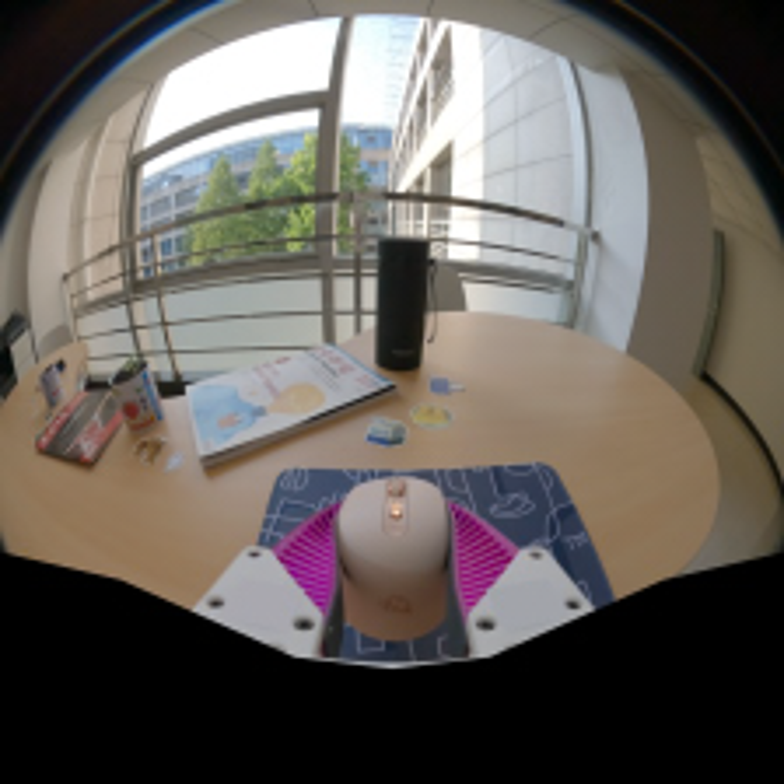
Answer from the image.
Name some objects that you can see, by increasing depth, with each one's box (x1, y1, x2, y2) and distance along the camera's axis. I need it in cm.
1. dark blue mouse pad: [259, 462, 612, 662], 28.4 cm
2. brown sticker: [133, 438, 164, 466], 31.1 cm
3. blue white sticker: [364, 416, 406, 448], 38.2 cm
4. white book: [186, 343, 396, 466], 38.8 cm
5. yellow round sticker: [410, 402, 455, 427], 41.7 cm
6. black cylindrical bottle: [374, 238, 430, 371], 46.3 cm
7. blue sticker: [430, 378, 466, 396], 48.4 cm

